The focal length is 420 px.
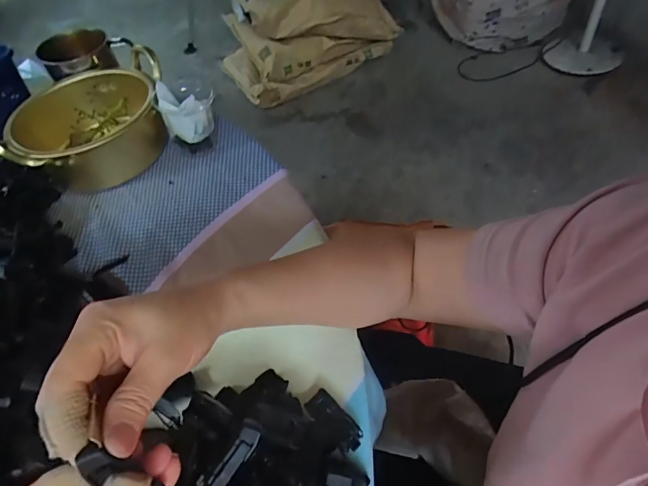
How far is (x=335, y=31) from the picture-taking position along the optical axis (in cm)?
209.3

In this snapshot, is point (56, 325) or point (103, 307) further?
point (56, 325)

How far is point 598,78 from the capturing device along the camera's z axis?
2009 millimetres

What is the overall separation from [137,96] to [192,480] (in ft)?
1.70

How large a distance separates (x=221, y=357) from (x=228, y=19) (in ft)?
7.78

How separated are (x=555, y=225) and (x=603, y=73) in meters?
2.30

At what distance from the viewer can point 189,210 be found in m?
0.47

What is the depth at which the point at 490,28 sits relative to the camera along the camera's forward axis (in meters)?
2.32

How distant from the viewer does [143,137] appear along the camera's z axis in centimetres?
52.3

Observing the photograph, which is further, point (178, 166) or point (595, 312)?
point (178, 166)

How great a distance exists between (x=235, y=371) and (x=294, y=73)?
6.849ft

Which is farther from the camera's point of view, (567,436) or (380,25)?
(380,25)

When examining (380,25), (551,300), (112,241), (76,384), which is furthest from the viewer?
(380,25)

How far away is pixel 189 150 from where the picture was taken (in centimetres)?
53.8

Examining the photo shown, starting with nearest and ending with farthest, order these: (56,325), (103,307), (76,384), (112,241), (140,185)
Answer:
(76,384) < (103,307) < (56,325) < (112,241) < (140,185)

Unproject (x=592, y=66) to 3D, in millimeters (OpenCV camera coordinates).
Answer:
(1296, -855, 2081)

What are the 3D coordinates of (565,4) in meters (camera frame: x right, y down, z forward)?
(1.261, -1.246, 2.251)

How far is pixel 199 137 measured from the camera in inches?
20.56

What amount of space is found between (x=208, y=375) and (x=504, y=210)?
1.53m

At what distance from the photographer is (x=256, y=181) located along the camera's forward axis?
1.635 ft

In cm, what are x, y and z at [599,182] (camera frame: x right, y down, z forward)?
(109.1, -24.1, 169.8)

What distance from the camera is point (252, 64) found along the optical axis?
81.22 inches

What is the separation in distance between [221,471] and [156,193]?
347 mm
